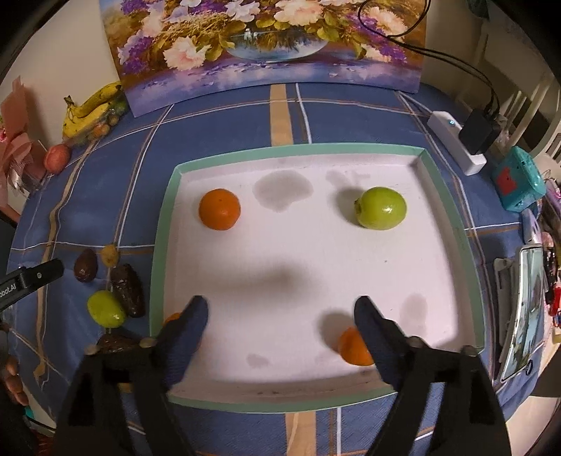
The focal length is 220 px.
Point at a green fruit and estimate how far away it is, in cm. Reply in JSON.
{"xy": [380, 208], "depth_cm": 16.5}
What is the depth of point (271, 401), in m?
0.13
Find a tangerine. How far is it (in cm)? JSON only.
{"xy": [219, 206], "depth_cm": 17.8}
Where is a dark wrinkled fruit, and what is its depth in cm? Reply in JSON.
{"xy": [127, 287], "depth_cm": 16.3}
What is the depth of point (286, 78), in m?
0.30
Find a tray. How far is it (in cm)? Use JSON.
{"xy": [281, 281], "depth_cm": 18.0}
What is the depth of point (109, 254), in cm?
18.5
